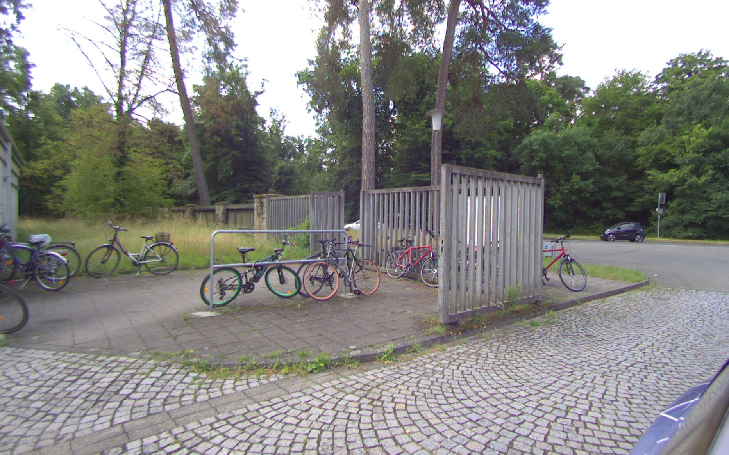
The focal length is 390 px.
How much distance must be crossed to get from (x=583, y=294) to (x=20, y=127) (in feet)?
142

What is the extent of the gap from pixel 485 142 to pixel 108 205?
31.1 m

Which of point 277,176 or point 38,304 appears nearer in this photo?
point 38,304

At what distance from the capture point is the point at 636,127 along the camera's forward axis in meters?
47.8

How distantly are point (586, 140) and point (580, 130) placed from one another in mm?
1237

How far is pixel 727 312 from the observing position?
7123 millimetres

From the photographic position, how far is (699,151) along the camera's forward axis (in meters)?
36.6

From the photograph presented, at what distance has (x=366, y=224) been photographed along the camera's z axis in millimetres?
10739

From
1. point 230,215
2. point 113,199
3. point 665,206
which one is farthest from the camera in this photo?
point 665,206

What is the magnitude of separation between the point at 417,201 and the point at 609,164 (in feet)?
143

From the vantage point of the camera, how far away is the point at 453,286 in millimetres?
8469

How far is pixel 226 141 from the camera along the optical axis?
47861mm

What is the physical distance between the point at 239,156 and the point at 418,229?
141 ft

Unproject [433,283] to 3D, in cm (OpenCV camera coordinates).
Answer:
(156, 122, 876)

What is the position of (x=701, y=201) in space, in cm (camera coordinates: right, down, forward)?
(3074, -233, 3559)

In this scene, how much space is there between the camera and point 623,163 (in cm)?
4277

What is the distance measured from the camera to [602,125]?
158 ft

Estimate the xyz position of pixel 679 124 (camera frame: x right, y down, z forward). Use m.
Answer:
(31.95, -10.04, 39.48)

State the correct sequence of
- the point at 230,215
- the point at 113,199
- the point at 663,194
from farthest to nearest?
1. the point at 663,194
2. the point at 113,199
3. the point at 230,215

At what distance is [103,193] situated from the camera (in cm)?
2328

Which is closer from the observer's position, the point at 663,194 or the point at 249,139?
the point at 663,194

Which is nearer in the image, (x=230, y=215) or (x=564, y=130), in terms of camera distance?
(x=230, y=215)

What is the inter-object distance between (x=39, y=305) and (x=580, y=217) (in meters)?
50.0
